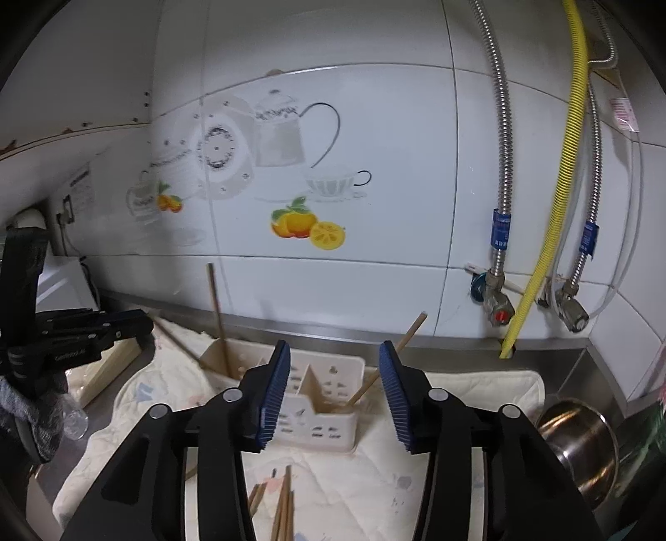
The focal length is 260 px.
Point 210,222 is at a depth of 13.7 in.
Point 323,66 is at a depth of 8.6 in.
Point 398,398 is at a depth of 3.4 in.
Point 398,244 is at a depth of 12.0 in.
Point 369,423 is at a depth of 13.4 in.
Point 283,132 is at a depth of 10.5 in.
